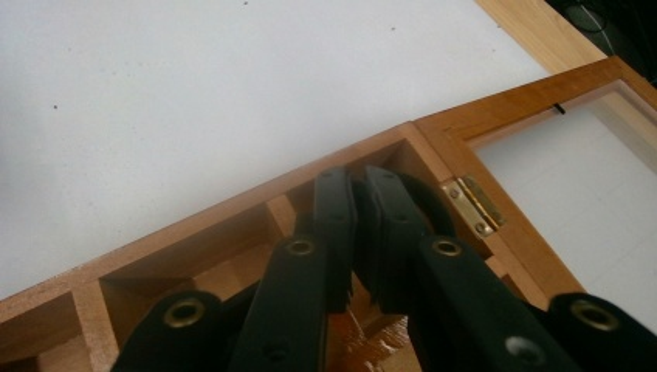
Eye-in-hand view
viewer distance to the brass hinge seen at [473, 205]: 13.0 centimeters
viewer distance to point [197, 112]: 19.0 centimeters
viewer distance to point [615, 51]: 137.4 centimeters
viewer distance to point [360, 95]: 21.1 centimeters
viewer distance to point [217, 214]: 11.4 centimeters
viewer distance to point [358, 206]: 9.5 centimeters
